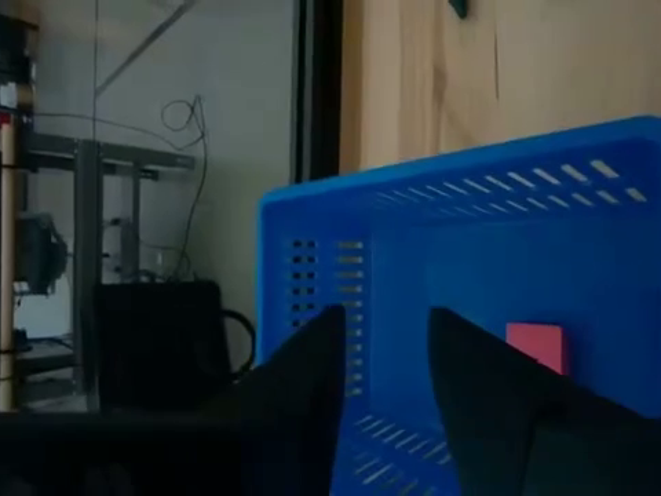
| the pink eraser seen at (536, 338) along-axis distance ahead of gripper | 3.4 cm |
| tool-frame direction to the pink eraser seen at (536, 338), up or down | Down |
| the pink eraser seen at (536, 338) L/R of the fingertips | Right |
